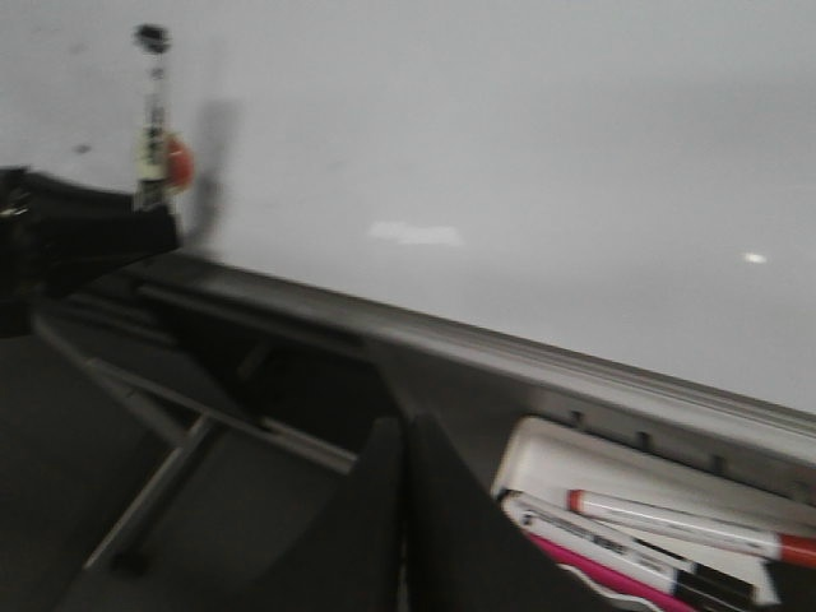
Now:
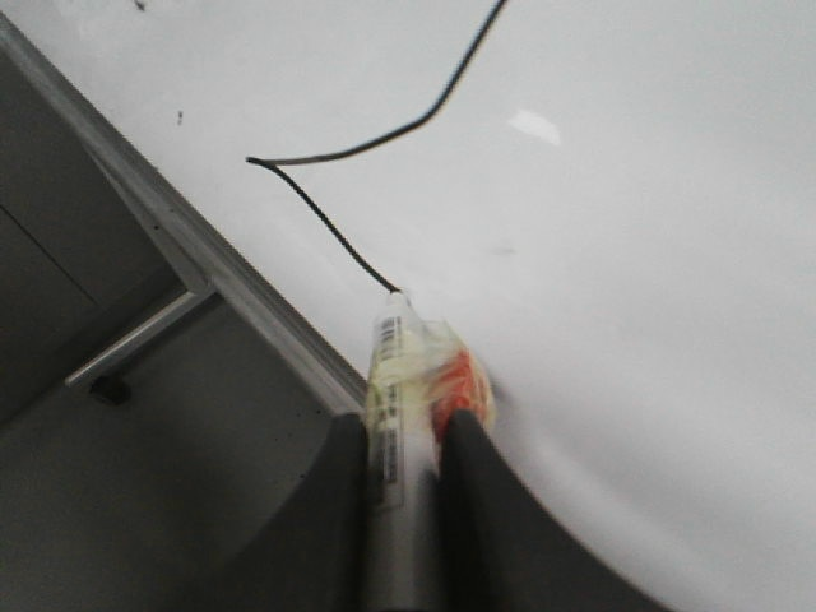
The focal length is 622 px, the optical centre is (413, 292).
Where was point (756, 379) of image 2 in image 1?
[489, 163]
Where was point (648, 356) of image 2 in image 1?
[446, 182]
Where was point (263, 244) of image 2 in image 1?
[239, 247]
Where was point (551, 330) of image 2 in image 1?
[402, 198]
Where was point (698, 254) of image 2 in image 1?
[444, 122]
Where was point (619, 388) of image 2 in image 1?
[441, 206]
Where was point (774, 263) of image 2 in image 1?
[473, 108]
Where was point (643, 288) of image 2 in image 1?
[431, 151]
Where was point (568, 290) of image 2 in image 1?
[401, 172]
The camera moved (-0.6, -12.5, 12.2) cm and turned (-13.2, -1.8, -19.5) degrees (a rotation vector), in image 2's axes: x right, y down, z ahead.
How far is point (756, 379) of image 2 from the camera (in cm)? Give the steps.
Same point in image 1: (489, 163)
Lens distortion: small
Corrected for the turn = (489, 163) rotated by (13.2, 1.8, 19.5) degrees = (582, 45)
Disparity in y = 45 − 379 = -334 px
Pixels from centre = 45 − 292 = -247 px
Depth = (focal length × move down − pixels from centre × move ahead) ÷ disparity = (622 × (-12.5) − (-247) × 12.2) ÷ (-334) = (-7775 − (-3013.4)) ÷ (-334) = -4761.6 ÷ (-334) = 14.3 cm
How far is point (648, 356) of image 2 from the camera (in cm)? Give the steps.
Same point in image 1: (446, 182)
Lens distortion: small
Corrected for the turn = (446, 182) rotated by (13.2, 1.8, 19.5) degrees = (531, 50)
Disparity in y = 50 − 356 = -306 px
Pixels from centre = 50 − 292 = -242 px
Depth = (focal length × move down − pixels from centre × move ahead) ÷ disparity = (622 × (-12.5) − (-242) × 12.2) ÷ (-306) = (-7775 − (-2952.4)) ÷ (-306) = -4822.6 ÷ (-306) = 15.8 cm
